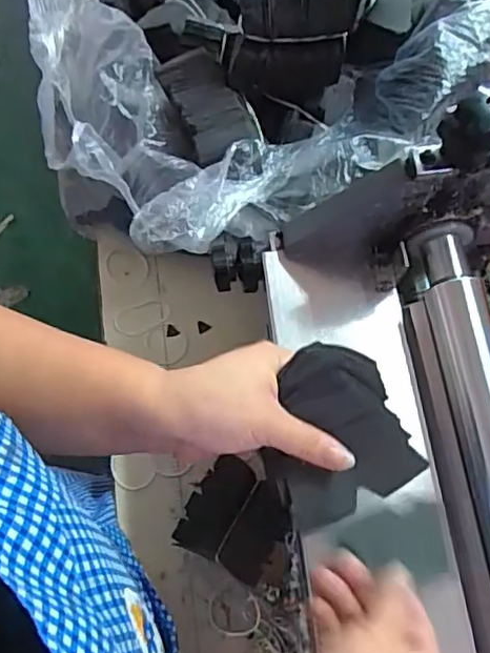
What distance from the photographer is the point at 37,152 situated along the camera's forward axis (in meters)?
1.444

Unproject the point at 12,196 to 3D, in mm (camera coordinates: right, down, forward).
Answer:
(-579, -324, 1459)

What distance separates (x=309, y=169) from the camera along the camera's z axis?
504mm

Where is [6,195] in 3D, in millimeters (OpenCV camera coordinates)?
(-592, -326, 1458)

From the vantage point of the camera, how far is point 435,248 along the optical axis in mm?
441

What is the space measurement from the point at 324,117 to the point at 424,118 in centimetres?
10.2

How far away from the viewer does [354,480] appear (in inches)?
14.29

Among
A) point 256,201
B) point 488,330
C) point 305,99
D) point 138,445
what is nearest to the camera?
point 138,445

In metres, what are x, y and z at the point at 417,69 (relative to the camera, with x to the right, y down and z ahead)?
(0.145, -0.215, 0.505)

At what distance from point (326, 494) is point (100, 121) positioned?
1.295 feet

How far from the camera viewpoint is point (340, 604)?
1.105 feet

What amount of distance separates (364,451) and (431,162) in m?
0.194

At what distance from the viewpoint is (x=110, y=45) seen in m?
0.538

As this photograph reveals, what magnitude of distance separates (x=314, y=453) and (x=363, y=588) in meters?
0.085

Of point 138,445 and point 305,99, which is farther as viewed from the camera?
point 305,99

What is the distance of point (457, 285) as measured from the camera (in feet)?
1.386

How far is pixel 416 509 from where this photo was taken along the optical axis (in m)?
0.398

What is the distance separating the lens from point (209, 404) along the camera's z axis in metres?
0.337

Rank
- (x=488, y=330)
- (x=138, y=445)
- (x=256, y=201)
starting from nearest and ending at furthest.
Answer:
(x=138, y=445) < (x=488, y=330) < (x=256, y=201)

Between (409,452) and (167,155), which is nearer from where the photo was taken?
(409,452)

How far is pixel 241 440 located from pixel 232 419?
14mm

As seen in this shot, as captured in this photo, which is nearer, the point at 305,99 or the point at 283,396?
the point at 283,396

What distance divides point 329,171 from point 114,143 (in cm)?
20.7
